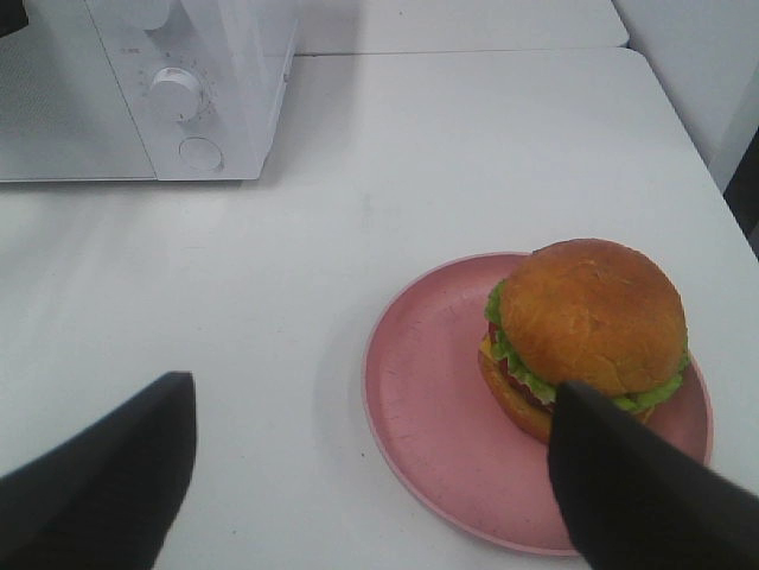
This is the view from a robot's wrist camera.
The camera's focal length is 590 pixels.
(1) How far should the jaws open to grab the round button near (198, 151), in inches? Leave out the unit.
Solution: 1.4
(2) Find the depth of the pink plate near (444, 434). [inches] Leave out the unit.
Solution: 14.4
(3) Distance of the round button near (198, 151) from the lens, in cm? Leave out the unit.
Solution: 50.5
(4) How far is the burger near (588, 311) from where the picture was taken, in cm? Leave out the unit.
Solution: 31.2
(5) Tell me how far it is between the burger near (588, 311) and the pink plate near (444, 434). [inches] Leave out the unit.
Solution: 4.7
